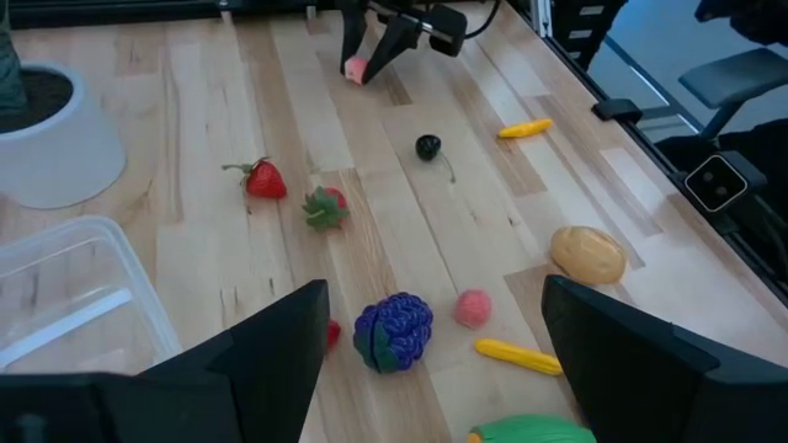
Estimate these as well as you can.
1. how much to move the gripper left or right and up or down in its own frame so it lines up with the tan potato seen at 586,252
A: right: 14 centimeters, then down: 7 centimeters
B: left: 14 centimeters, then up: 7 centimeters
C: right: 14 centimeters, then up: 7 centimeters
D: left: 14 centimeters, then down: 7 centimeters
A
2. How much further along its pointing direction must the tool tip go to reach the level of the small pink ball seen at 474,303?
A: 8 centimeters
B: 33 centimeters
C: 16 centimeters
C
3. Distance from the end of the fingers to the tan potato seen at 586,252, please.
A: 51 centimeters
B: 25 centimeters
B
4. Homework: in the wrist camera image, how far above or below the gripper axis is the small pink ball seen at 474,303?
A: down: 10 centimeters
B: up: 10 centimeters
A
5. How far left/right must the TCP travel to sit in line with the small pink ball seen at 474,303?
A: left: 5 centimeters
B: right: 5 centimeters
B
